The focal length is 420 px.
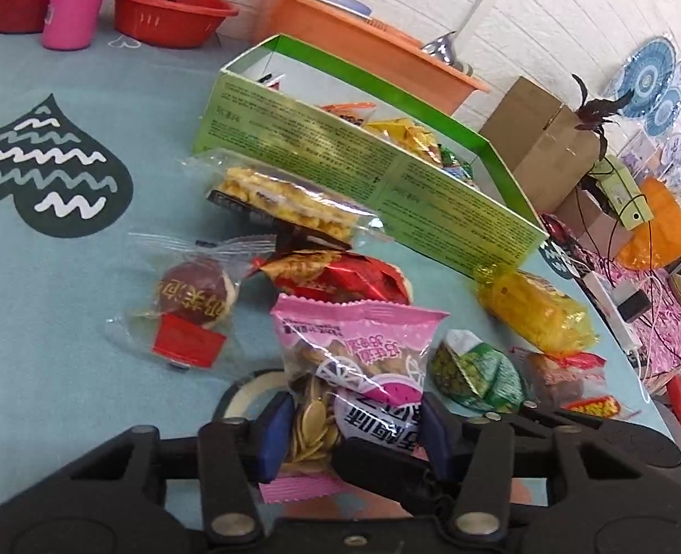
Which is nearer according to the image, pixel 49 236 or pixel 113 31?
pixel 49 236

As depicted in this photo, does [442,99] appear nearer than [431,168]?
No

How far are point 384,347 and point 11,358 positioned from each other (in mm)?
150

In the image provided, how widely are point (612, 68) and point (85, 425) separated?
1.24 m

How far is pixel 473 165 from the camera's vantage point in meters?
0.47

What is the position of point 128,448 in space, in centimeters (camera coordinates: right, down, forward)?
(-4.9, 3.8, 8.0)

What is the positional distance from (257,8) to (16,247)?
562 millimetres

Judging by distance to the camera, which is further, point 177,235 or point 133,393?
point 177,235

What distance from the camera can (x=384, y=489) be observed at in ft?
0.39

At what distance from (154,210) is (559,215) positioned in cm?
99.2

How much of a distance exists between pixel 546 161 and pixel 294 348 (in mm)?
861

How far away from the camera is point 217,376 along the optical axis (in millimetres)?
169

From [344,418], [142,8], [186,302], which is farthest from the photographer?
[142,8]

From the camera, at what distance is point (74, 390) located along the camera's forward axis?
133 mm

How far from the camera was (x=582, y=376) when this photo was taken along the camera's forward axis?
230 mm

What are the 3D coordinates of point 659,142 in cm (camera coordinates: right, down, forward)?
(114.5, -51.7, 111.8)

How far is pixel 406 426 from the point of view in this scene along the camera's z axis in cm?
12.9

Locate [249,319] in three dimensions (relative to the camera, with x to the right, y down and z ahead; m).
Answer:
(-0.045, 0.020, 0.199)

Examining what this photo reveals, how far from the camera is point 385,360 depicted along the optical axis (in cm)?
14.2

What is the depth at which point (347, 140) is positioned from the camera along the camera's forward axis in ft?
0.86

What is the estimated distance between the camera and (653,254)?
108.6 cm

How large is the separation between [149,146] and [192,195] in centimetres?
6.3

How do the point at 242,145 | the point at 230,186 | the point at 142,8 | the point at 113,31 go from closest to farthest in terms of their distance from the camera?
the point at 230,186 < the point at 242,145 < the point at 142,8 < the point at 113,31
